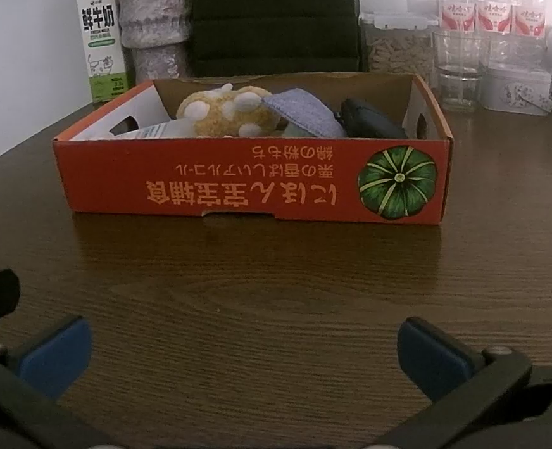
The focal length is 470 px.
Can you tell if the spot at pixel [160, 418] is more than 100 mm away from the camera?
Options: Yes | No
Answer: Yes
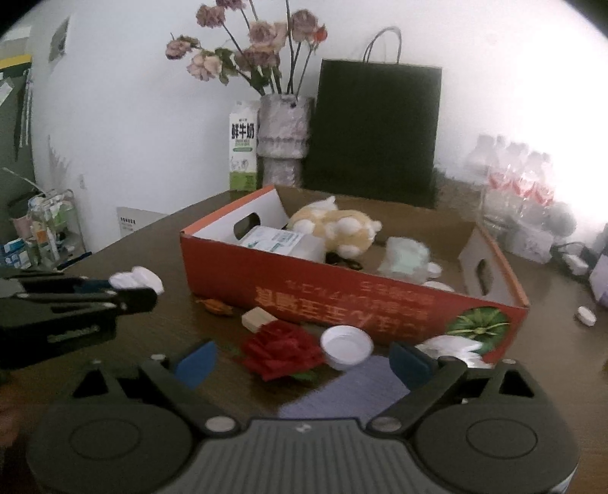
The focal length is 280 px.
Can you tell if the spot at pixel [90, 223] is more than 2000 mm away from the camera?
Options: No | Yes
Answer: No
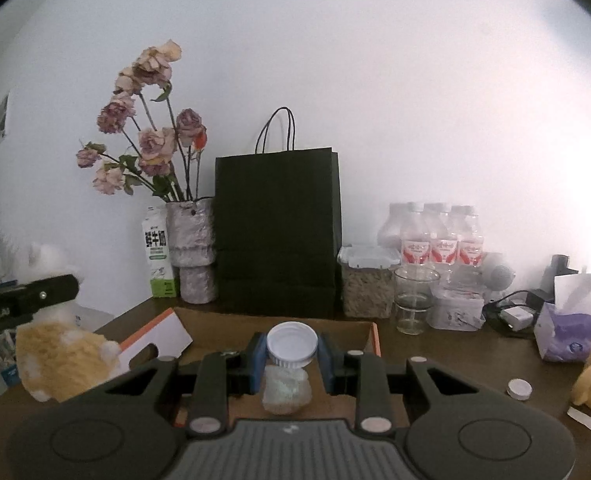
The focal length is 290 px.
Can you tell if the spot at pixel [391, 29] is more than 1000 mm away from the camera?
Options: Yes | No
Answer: No
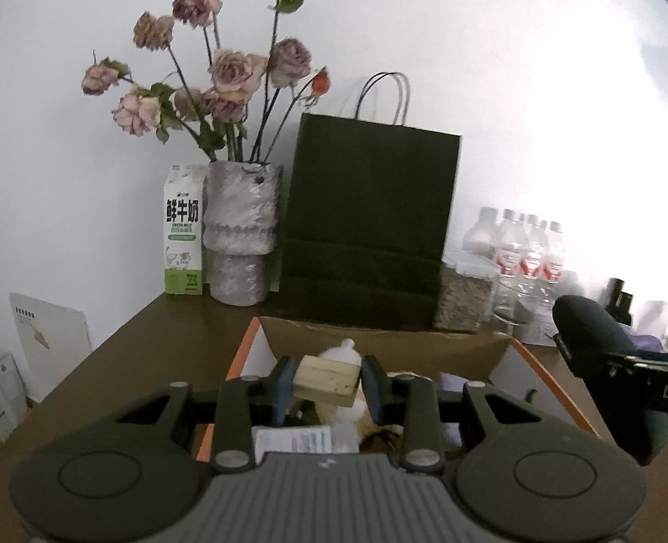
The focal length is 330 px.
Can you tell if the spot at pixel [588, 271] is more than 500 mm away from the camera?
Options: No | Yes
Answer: Yes
